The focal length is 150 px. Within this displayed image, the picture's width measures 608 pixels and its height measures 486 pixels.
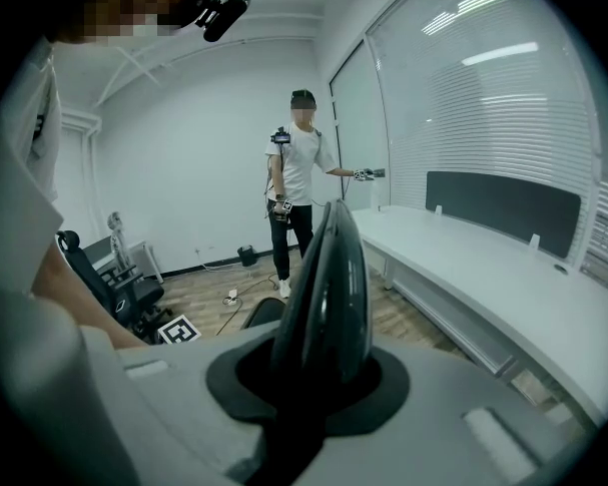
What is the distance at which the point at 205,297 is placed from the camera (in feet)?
4.981

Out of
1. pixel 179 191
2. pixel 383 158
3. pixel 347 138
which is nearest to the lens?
pixel 383 158

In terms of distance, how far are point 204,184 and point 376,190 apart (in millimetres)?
2082

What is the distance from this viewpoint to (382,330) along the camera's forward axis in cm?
89.8

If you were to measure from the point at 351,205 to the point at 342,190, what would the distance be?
0.942 feet

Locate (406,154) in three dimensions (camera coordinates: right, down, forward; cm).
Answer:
(69.7, -61.7, 83.2)

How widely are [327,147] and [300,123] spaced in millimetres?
279

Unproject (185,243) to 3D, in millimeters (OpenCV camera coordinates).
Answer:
(-1798, -7, 1992)

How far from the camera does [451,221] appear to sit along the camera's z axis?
1.826 feet

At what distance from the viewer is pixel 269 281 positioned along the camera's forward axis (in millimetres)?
1698

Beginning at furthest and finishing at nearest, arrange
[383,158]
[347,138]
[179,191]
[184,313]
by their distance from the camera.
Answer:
[179,191] > [347,138] > [184,313] > [383,158]

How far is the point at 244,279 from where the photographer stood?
1.800 metres

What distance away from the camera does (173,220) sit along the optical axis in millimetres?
1856

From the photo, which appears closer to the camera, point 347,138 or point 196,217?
point 347,138

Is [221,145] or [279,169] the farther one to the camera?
[221,145]

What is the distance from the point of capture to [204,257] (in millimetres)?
2113

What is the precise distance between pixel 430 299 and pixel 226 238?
2.438 metres

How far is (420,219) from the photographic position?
0.644 meters

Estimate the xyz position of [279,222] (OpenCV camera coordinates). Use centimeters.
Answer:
(-19.9, -16.6, 124.0)

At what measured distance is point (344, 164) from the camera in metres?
1.775

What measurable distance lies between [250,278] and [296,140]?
1.556 m

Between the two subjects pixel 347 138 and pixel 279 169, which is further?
pixel 347 138

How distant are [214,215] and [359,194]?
6.277ft
